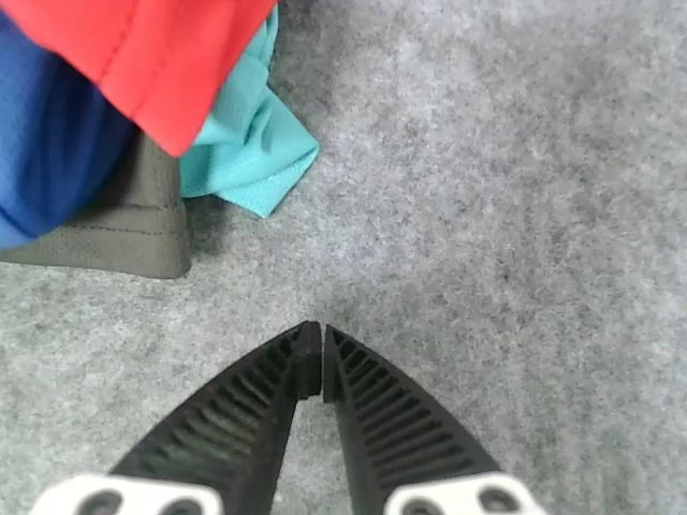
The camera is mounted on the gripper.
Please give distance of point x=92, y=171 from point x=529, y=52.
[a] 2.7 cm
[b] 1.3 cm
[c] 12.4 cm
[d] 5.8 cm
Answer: [c]
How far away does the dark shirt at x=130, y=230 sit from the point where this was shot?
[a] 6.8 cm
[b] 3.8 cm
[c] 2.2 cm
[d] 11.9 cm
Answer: [d]
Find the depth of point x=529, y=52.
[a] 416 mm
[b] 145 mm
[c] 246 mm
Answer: [b]
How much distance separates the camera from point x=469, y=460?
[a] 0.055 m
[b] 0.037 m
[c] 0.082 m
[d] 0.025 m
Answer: [c]
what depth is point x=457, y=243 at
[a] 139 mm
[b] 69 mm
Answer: [a]
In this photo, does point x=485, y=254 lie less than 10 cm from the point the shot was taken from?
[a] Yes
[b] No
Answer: [b]
